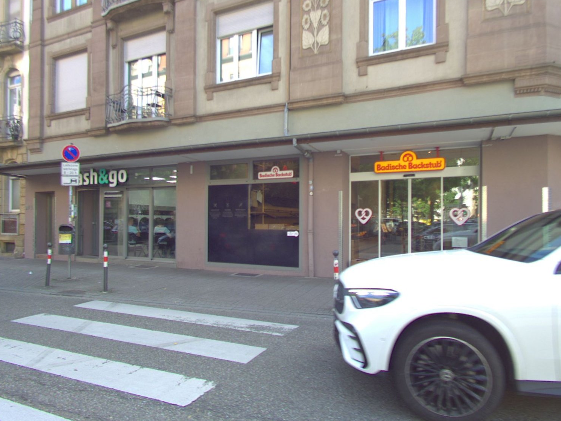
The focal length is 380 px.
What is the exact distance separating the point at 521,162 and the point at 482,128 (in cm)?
126

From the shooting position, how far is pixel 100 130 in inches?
473

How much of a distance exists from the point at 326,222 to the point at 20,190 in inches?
476

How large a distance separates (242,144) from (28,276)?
262 inches

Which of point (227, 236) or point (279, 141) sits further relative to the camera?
point (227, 236)

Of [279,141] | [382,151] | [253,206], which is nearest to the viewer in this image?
[279,141]

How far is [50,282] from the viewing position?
27.1ft

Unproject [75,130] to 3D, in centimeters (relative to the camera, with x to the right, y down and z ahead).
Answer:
(-709, -268, 1280)

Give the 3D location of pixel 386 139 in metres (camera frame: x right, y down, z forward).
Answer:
(2.15, -1.41, 7.75)

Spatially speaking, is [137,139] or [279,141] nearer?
[279,141]

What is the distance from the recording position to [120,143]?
11893 millimetres

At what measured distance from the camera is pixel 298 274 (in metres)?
9.15

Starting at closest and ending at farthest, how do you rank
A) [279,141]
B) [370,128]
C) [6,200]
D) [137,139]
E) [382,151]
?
[370,128]
[279,141]
[382,151]
[137,139]
[6,200]

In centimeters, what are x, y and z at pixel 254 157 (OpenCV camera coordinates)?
(-67, -134, 973)

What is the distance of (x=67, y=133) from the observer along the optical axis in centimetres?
1303

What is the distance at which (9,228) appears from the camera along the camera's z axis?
47.3 feet

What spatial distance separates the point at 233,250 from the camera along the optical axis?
32.7 feet

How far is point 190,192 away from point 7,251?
366 inches

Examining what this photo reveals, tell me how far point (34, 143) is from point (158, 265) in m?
7.09

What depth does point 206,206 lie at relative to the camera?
10331 millimetres

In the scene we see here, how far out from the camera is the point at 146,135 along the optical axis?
37.5 feet

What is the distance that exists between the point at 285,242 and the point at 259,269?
975 millimetres
